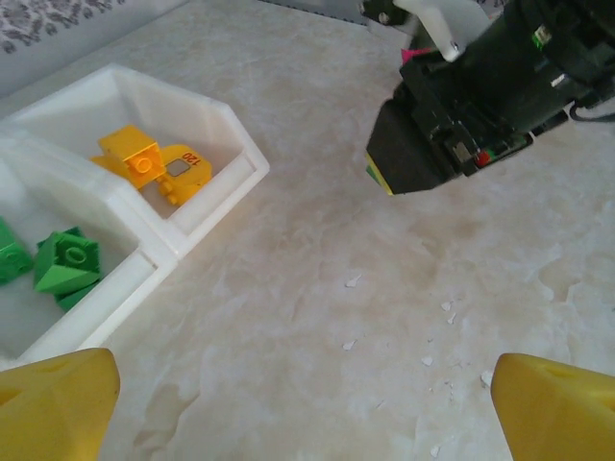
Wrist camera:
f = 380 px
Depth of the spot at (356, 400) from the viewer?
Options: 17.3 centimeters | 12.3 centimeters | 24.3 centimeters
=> 24.3 centimeters
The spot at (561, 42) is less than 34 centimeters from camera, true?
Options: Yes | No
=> Yes
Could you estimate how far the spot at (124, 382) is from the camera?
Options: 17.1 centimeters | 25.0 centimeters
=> 25.0 centimeters
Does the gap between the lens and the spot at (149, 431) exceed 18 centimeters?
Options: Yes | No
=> Yes
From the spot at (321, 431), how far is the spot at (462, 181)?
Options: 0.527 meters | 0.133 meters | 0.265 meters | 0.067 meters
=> 0.265 meters
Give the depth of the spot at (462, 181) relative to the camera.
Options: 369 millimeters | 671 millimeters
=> 369 millimeters
